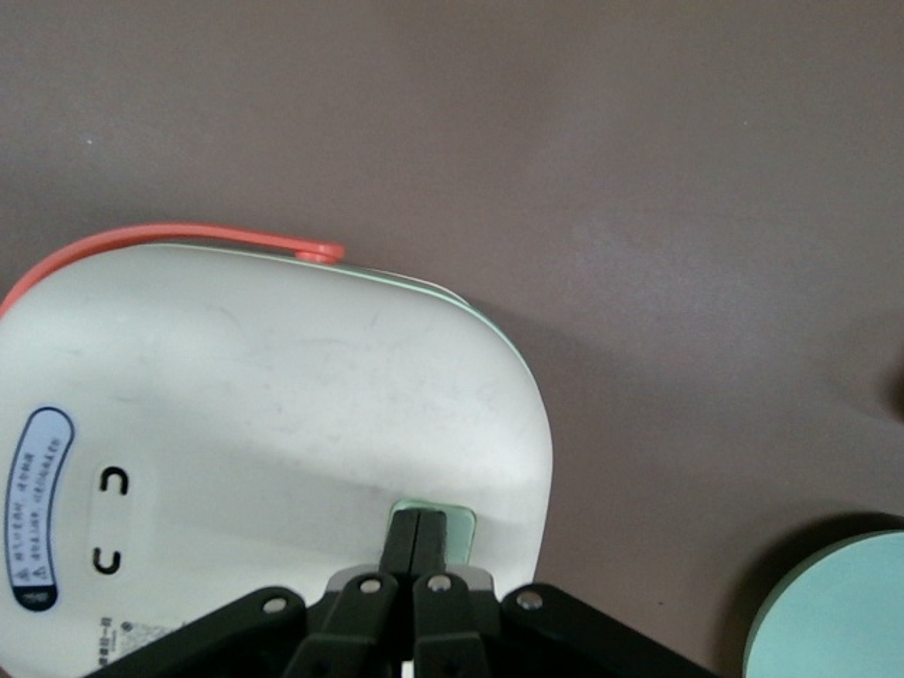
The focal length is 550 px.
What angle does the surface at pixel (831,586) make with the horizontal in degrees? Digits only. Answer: 8
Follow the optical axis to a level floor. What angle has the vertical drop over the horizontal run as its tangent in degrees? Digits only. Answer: 82
